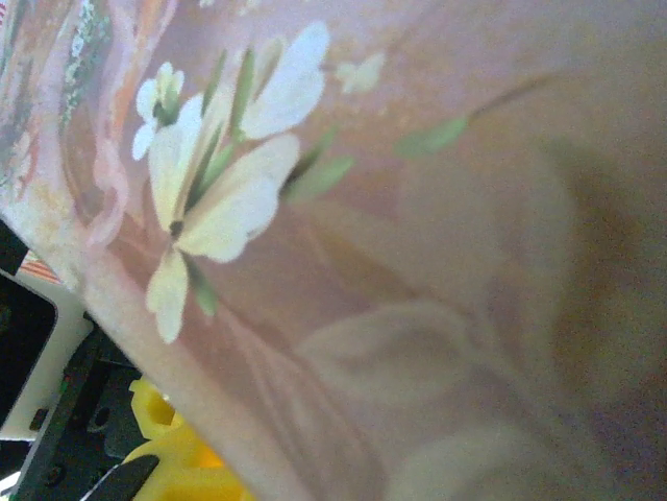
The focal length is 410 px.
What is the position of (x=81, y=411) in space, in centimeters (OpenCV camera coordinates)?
(-8.1, 5.2, 13.3)

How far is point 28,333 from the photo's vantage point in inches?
4.67

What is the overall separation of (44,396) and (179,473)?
0.11 metres

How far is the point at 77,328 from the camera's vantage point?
0.14 meters

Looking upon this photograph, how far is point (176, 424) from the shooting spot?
12.3cm

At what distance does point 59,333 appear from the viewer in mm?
133

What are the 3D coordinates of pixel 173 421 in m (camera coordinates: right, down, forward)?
(-0.048, 0.052, 0.125)

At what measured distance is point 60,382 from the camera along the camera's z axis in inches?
5.56

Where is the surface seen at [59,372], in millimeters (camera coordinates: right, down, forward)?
(-92, 41, 139)

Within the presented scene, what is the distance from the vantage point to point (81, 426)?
0.434ft

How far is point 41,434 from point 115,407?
2.7 cm

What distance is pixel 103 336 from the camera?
0.14m

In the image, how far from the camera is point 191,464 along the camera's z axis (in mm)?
60

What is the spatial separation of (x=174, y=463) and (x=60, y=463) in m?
0.10

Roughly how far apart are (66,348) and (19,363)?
0.066 ft

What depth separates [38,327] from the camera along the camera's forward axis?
0.12 m
